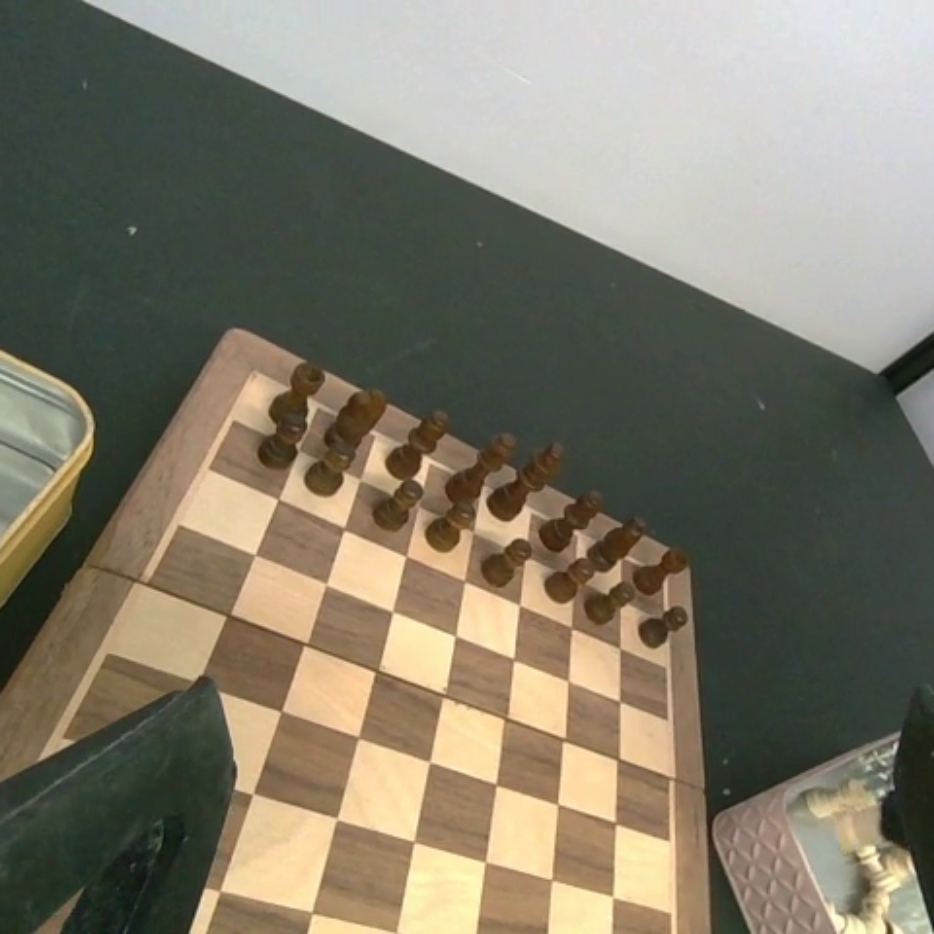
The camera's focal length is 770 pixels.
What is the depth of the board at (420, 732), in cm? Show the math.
Actual size: about 28.6 cm
Edge pixels: (90, 562), (702, 878)
Size in pixels = sqrt((702 - 90)^2 + (878 - 562)^2) = 689 px
Depth = focal length * actual size / size in pixels = 770 * 28.6 / 689 = 32.0 cm
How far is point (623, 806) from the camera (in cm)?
34.0
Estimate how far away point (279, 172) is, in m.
0.49
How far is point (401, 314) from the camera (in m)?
0.48
